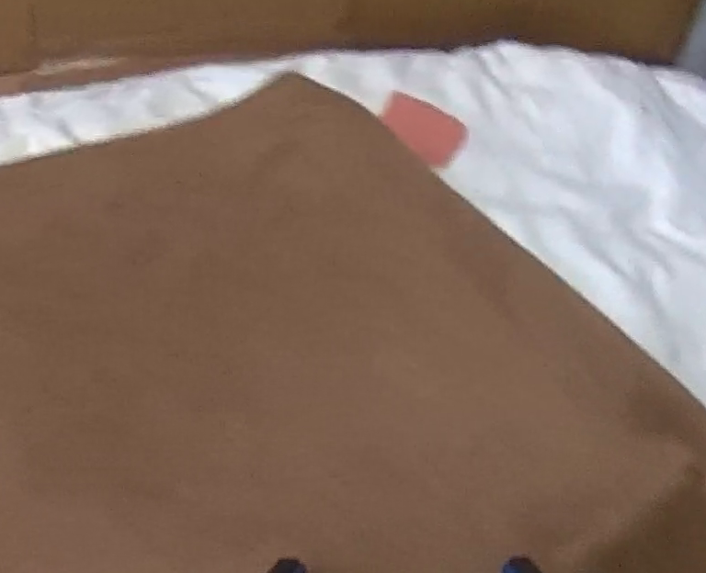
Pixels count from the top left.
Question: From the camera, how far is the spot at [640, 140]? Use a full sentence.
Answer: The distance between the lens and the spot at [640, 140] is 13.1 inches.

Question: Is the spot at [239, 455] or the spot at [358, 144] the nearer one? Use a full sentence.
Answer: Weighing the spot at [239, 455] against the spot at [358, 144] for camera distance, the nearer is the spot at [239, 455].

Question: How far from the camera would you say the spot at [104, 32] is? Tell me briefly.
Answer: The spot at [104, 32] sits 16.0 inches from the camera.

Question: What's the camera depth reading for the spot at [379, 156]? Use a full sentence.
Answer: The estimated depth of the spot at [379, 156] from the camera is 11.1 inches.

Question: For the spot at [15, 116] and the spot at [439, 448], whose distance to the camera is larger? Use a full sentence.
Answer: Of the spot at [15, 116] and the spot at [439, 448], the more remote from the camera is the spot at [15, 116].

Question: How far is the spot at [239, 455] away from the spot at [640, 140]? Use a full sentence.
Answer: The spot at [640, 140] lies at a distance from the spot at [239, 455] of about 10.5 inches.

